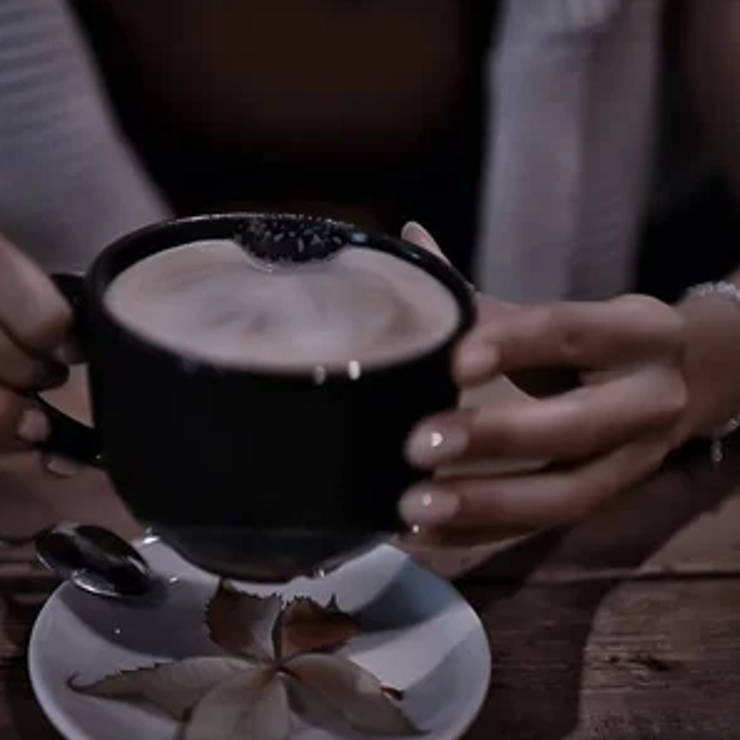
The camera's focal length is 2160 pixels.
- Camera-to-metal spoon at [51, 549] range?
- I'd say 71.9 cm.
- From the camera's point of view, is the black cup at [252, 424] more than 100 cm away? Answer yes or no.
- no
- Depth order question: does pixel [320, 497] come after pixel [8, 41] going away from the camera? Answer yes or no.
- no
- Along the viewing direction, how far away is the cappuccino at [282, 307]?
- Close to 63.4 cm.
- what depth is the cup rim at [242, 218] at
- Roughly 66.4 cm.
